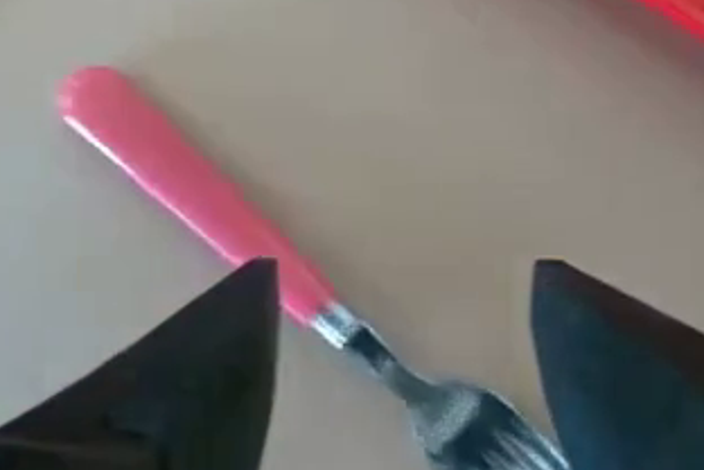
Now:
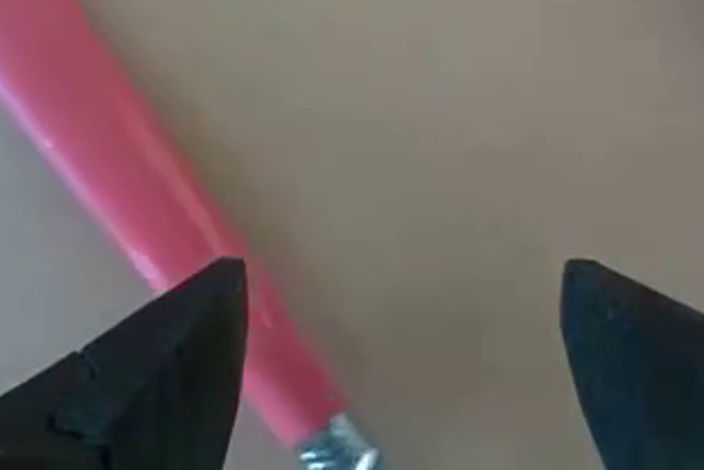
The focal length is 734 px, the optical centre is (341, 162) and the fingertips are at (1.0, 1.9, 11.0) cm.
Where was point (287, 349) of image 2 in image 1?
[306, 273]
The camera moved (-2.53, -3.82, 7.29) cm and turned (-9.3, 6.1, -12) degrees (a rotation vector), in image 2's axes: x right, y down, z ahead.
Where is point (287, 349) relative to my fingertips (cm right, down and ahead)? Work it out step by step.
In image 1: (306, 273)
Lens distortion: small
Corrected for the turn = (306, 273) rotated by (9.3, -6.1, 12) degrees = (218, 136)
Disparity in y = 136 − 349 = -213 px
Pixels from centre = 136 − 162 = -26 px
Depth = (focal length × move down − pixels from centre × move ahead) / disparity = (734 × (-3.82) − (-26) × 7.29) / (-213) = (-2803.88 − (-189.54)) / (-213) = -2614.34 / (-213) = 12.3 cm
Right of the camera = (x − centre x) × depth / focal length = (287 − 341) × 12.3 / 734 = -0.9 cm
Down from the camera = (y − centre y) × depth / focal length = (349 − 162) × 12.3 / 734 = 3.1 cm
Offset = (right, down, depth) − fingertips = (-0.9, 3.1, 12.3) − (1.0, 1.9, 11.0) = (-1.9, 1.2, 1.3) cm
Between the fingers? maybe
